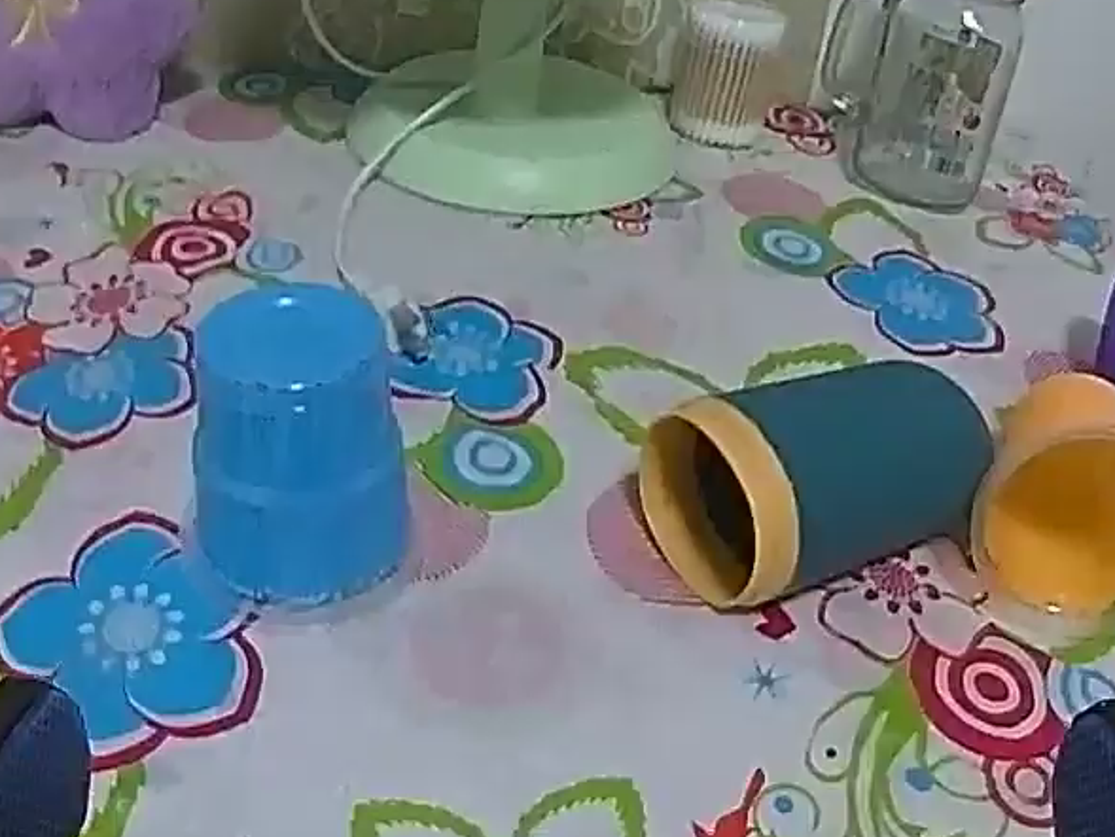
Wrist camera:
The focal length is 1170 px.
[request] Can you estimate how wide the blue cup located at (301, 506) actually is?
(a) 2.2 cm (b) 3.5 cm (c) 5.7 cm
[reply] (c)
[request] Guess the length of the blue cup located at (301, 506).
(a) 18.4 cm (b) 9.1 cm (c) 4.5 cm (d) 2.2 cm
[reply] (b)
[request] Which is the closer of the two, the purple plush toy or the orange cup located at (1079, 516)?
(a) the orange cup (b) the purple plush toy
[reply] (a)
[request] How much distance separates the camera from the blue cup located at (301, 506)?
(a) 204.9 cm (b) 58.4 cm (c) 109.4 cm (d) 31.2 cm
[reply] (d)
